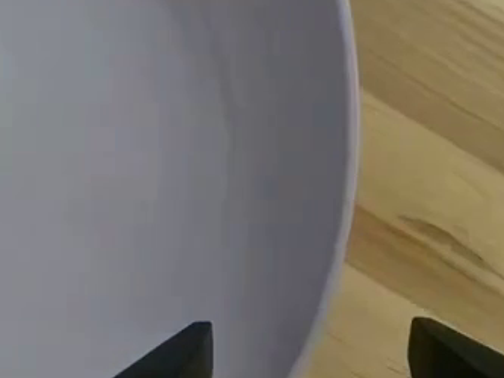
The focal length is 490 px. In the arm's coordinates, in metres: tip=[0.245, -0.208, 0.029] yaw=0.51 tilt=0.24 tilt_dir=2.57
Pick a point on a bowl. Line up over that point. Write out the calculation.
Bowl: at (64, 145)
Going straight down, the gripper lands at: (311, 333)
Offset right in the picture: about -0.072 m
Offset up in the picture: about 0.045 m
Picture right, in the arm's axes = (cos(yaw), sin(yaw)) = (cos(0.51), sin(0.51)) = (0.873, 0.488)
Picture up, in the arm's axes = (-sin(yaw), cos(yaw)) = (-0.488, 0.873)
Move = offset right * picture right + offset up * picture up = -0.072 * (0.873, 0.488) + 0.045 * (-0.488, 0.873) = (-0.085, 0.004) m
New position = tip + move = (0.245, -0.208) + (-0.085, 0.004) = (0.160, -0.204) m
Distance to move = sqrt((-0.085)^2 + 0.004^2) = 0.085 m
Lined up already (within 0.02 m)? 0.085 >= 0.02, so no
